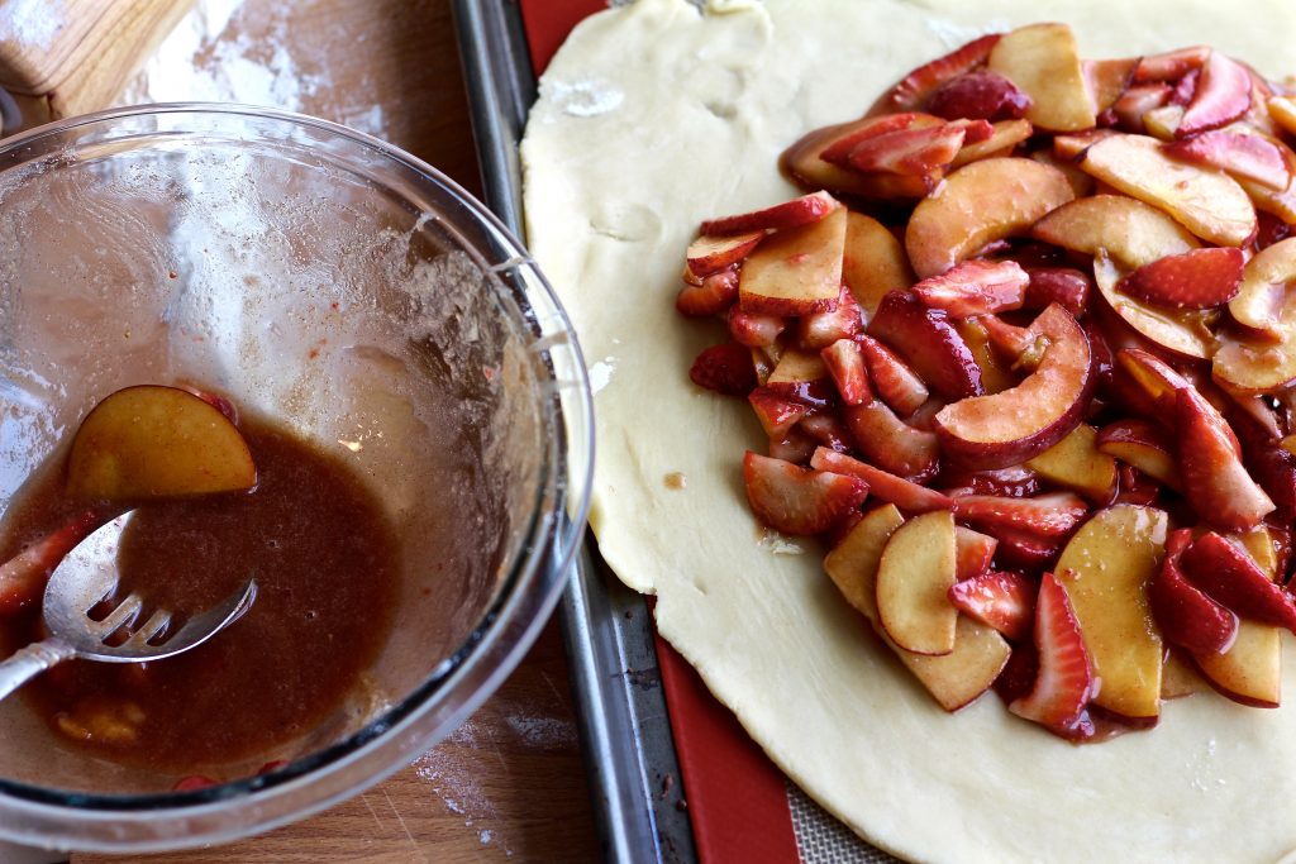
[request] How long is it, the sliced strawberry seen at (x=1058, y=666)? [mm]
[reply] 41 mm.
[request] Estimate the physical length of the sliced peach seen at (x=1119, y=602) from the picture. [mm]
[reply] 55 mm.
[request] How far does the camera sit from the sliced peach seen at (x=1119, y=602)? [mm]
[reply] 449 mm.
[request] Depth reading at the sliced strawberry seen at (x=1058, y=666)? [mm]
[reply] 439 mm.
